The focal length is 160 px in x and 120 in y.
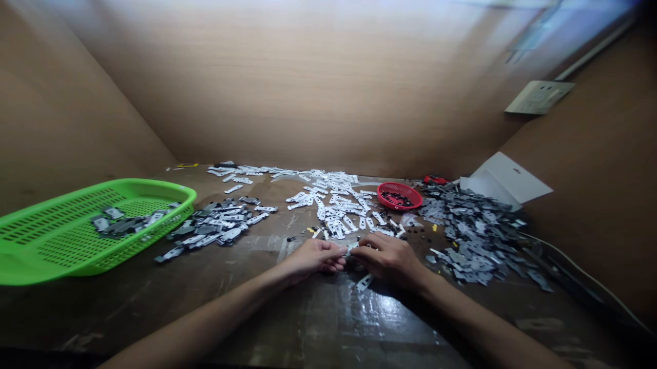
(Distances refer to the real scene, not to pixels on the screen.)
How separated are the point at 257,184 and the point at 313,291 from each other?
1.468 feet

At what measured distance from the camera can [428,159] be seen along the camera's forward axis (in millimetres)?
602

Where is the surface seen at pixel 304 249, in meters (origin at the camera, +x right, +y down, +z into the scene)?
(-0.052, 0.164, 0.301)

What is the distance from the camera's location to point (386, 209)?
1.641 ft

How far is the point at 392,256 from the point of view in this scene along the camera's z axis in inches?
10.41

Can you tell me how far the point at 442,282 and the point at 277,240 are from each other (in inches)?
13.34

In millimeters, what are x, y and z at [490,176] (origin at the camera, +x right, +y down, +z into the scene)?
(558, -32, 567)

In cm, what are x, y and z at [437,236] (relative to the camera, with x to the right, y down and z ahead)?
(28.0, 18.7, 42.9)

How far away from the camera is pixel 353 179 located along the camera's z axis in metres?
0.64

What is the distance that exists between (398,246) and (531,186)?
49.6cm

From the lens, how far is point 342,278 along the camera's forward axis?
1.041 feet

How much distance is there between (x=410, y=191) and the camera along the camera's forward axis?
0.57 meters

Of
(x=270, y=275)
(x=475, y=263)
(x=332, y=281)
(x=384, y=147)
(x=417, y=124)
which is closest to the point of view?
(x=270, y=275)

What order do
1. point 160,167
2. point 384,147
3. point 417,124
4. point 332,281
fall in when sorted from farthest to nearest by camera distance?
point 160,167
point 384,147
point 417,124
point 332,281

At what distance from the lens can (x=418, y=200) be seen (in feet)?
1.67

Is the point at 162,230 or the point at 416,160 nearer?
the point at 162,230

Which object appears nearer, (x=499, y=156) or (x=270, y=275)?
(x=270, y=275)

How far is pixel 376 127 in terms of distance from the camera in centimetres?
51.8

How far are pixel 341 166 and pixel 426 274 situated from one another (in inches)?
19.55

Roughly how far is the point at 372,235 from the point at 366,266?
73 millimetres

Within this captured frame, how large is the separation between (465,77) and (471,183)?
0.45 metres

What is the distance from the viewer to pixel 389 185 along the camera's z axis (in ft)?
1.94

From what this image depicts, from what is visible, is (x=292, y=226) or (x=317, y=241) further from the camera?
(x=292, y=226)
